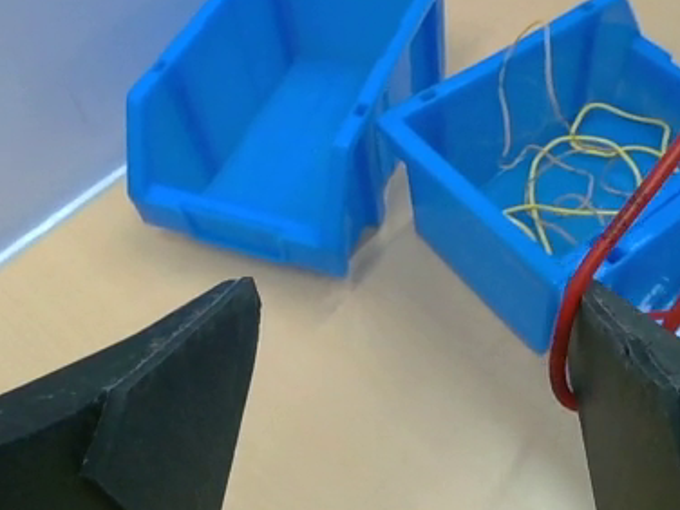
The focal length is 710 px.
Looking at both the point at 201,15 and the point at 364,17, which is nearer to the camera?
the point at 201,15

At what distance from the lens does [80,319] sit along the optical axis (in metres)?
0.495

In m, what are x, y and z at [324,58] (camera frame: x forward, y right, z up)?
(0.602, -0.012, 0.167)

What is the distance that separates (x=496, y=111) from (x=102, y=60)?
0.902 ft

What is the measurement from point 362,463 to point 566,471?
11.5cm

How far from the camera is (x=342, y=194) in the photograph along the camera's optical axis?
1.356 feet

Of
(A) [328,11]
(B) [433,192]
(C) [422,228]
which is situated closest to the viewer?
(B) [433,192]

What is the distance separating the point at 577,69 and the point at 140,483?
1.508 feet

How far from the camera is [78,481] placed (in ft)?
0.267

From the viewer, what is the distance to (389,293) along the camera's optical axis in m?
0.471

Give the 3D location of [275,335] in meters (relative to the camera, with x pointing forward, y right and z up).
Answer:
(0.466, -0.040, -0.051)

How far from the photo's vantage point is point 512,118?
0.471m

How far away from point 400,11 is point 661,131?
0.221 m

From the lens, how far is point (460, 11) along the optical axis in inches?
24.76

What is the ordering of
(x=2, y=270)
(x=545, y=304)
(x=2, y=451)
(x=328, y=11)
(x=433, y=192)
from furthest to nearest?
(x=328, y=11), (x=2, y=270), (x=433, y=192), (x=545, y=304), (x=2, y=451)

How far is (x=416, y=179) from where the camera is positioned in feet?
1.375

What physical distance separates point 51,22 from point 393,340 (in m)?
0.296

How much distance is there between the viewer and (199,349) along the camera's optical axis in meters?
0.118

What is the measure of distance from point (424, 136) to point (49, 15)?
0.815 ft

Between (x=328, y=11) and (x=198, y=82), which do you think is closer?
(x=198, y=82)

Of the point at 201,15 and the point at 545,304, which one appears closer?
the point at 545,304

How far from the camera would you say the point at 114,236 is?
53.2 centimetres

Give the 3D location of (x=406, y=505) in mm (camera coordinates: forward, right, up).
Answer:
(394, 37, -137)
